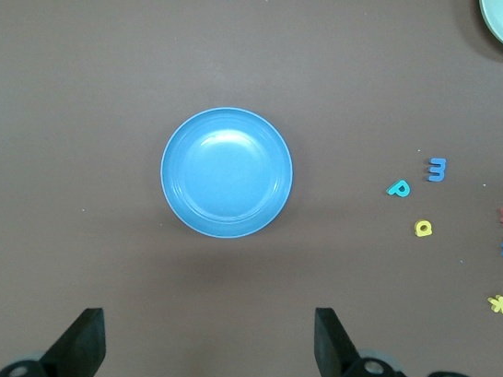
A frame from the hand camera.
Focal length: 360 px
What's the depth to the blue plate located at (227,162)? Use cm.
55
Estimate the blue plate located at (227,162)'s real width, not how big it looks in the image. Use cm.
20
